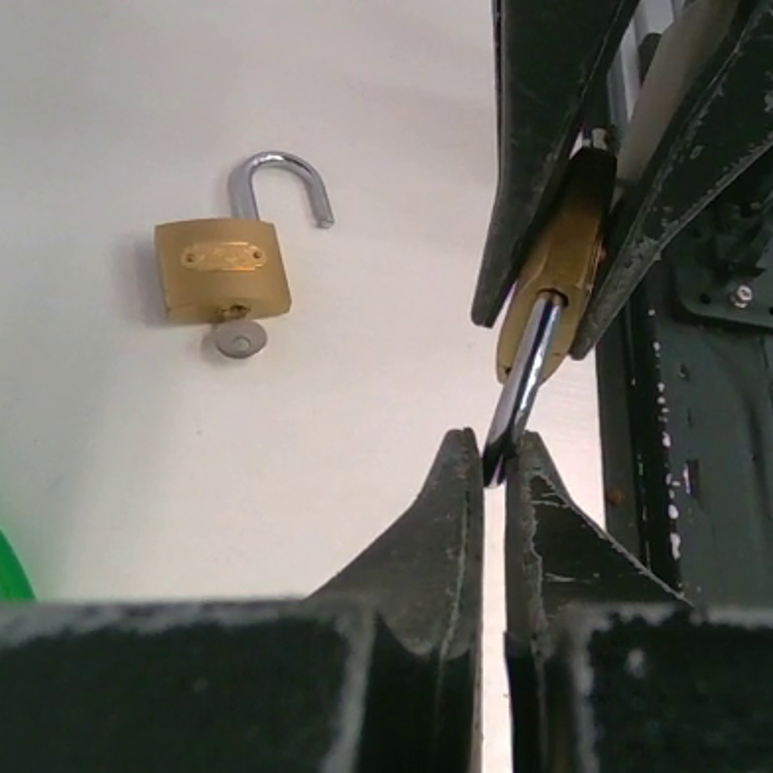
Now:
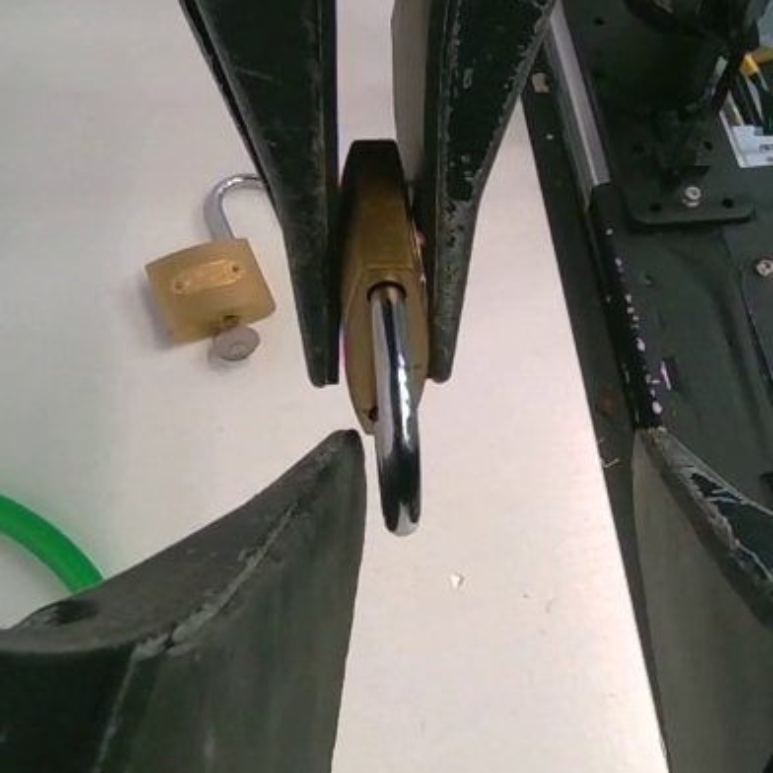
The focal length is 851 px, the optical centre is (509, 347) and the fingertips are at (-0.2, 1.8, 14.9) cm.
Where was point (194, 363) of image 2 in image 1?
[185, 350]
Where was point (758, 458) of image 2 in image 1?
[766, 589]
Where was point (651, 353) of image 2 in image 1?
[676, 452]
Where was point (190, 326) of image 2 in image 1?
[191, 307]
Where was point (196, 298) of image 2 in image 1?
[205, 277]
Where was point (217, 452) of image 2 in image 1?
[191, 459]
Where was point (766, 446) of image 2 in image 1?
out of view
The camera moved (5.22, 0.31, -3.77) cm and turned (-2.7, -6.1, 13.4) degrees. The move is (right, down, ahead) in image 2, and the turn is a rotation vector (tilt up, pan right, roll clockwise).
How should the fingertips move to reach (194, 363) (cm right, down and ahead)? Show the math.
In image 1: (185, 350)
Lens distortion: small
Without the rotation = (185, 350) rotated by (2.7, 6.1, -13.4) degrees = (289, 373)
Parallax in x = 289 − 194 = 95 px
Pixels from centre = 289 − 509 = -220 px
Depth = (focal length × move right − pixels from centre × move ahead) / parallax = (851 × 5.22 − (-220) × (-3.77)) / 95 = (4442.22 − 829.4) / 95 = 3612.82 / 95 = 38.0 cm
Right of the camera = (x − centre x) × depth / focal length = (194 − 509) × 38.0 / 851 = -14.1 cm
Down from the camera = (y − centre y) × depth / focal length = (363 − 347) × 38.0 / 851 = 0.7 cm
From the fingertips = (right, down, depth) − fingertips = (-14.1, 0.7, 38.0) − (-0.2, 1.8, 14.9) = (-13.9, -1.1, 23.1) cm
If I closed now, would that point be between the fingertips? no
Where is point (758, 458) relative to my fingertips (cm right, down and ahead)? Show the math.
In image 1: (766, 589)
Lens distortion: small
Without the rotation = (766, 589) rotated by (2.7, 6.1, -13.4) degrees = (911, 477)
Parallax in x = 911 − 758 = 153 px
Pixels from centre = 911 − 509 = 402 px
Depth = (focal length × move right − pixels from centre × move ahead) / parallax = (851 × 5.22 − 402 × (-3.77)) / 153 = (4442.22 − (-1515.54)) / 153 = 5957.76 / 153 = 38.9 cm
Right of the camera = (x − centre x) × depth / focal length = (758 − 509) × 38.9 / 851 = 11.4 cm
Down from the camera = (y − centre y) × depth / focal length = (458 − 347) × 38.9 / 851 = 5.1 cm
From the fingertips = (right, down, depth) − fingertips = (11.4, 5.1, 38.9) − (-0.2, 1.8, 14.9) = (11.6, 3.3, 24.0) cm
If I closed now, would that point be between the fingertips? no
